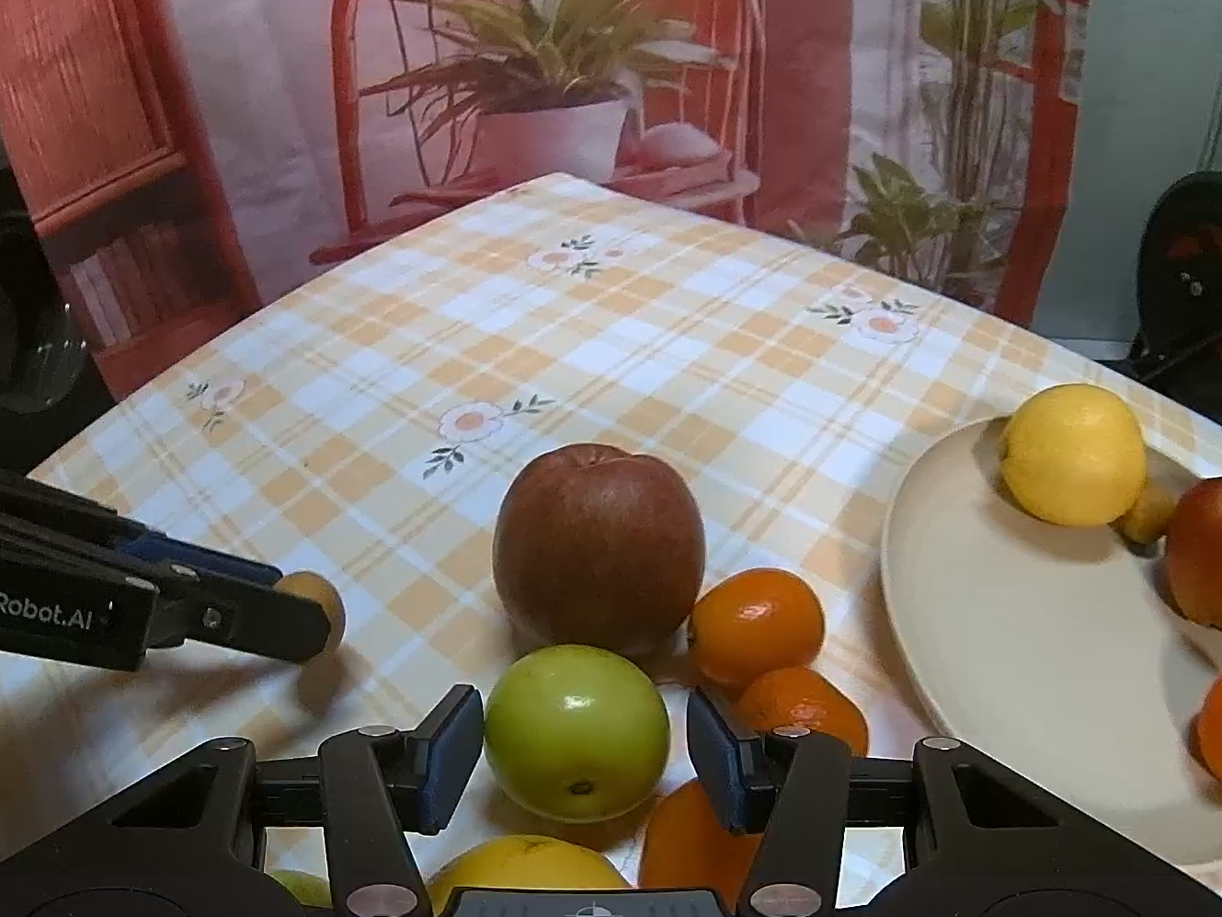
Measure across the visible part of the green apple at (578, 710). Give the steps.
Real size ≈ 4.5 cm
Edge pixels: (578, 645), (578, 824)
Size in the image = 824 − 645 = 179 px
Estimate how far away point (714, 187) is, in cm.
64.7
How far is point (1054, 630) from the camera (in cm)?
19.8
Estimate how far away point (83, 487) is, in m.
0.31
